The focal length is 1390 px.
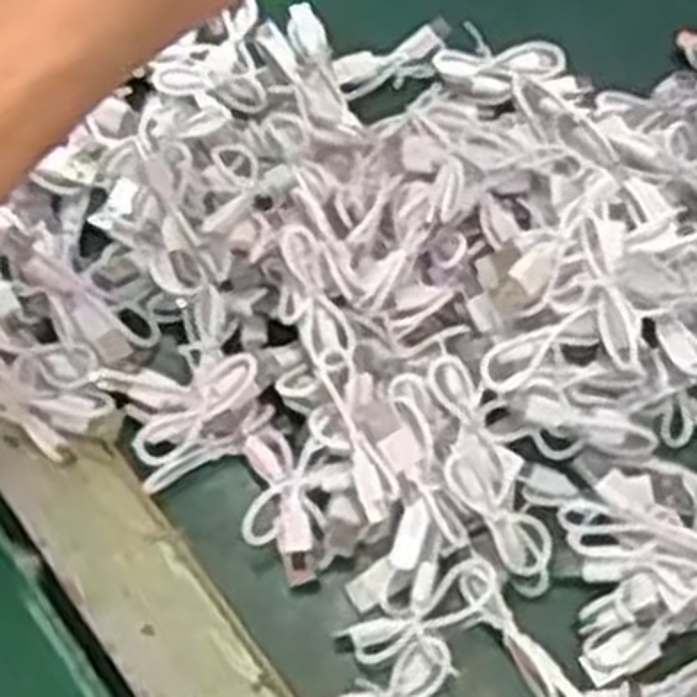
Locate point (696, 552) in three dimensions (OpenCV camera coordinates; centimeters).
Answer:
(12.4, 7.2, 49.8)

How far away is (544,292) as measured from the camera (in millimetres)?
496

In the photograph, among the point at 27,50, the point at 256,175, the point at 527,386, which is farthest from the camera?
the point at 256,175

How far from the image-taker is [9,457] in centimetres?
54.8

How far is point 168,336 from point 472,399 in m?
0.134

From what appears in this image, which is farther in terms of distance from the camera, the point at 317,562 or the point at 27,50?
the point at 317,562

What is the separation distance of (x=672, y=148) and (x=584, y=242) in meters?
0.066

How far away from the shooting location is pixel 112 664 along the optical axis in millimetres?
513

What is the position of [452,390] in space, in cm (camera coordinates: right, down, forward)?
(3.7, 1.5, 49.6)

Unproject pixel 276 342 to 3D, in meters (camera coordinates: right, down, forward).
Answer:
(-0.028, -0.003, 0.545)

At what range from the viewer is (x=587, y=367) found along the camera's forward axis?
50.6 centimetres

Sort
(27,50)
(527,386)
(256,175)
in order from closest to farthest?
1. (27,50)
2. (527,386)
3. (256,175)

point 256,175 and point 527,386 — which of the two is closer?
point 527,386

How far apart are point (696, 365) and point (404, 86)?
183 millimetres

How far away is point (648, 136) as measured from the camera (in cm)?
53.8

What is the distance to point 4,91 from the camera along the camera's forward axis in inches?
16.08

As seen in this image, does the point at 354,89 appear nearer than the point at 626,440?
No

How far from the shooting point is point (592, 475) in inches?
20.36

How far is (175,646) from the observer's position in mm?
511

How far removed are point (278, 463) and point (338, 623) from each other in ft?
0.208

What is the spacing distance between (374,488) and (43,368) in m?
0.144

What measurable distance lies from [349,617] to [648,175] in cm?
20.5

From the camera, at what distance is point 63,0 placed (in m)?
0.408
